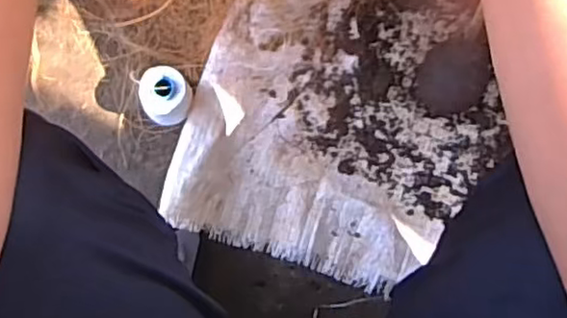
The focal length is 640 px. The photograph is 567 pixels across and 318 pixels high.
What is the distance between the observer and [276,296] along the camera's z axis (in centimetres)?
75.7

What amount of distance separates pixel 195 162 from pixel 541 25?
447 mm

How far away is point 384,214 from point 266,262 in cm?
14.9

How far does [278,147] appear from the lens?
765 millimetres

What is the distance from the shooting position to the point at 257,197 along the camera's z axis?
0.762 meters

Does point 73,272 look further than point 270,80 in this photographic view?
No

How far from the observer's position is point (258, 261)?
75.2cm

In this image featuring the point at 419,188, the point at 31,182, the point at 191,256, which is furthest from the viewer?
the point at 419,188

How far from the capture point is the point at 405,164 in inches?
30.67

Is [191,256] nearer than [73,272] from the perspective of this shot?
No

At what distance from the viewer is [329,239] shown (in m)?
0.757

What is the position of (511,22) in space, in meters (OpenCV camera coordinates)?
(0.119, -0.071, 0.341)

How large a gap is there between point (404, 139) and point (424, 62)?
95mm

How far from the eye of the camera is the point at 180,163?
706 millimetres

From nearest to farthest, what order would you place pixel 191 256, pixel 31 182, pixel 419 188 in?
1. pixel 31 182
2. pixel 191 256
3. pixel 419 188

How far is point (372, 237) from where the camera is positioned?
0.754 metres

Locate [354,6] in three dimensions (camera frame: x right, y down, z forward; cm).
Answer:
(8.5, -18.3, 77.0)

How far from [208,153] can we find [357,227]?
19.5 centimetres

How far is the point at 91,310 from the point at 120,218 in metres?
0.054

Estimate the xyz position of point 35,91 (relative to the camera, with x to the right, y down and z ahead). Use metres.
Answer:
(-0.293, -0.079, 0.739)

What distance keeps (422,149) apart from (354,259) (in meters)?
0.156

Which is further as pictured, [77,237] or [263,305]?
[263,305]

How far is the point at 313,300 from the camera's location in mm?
760
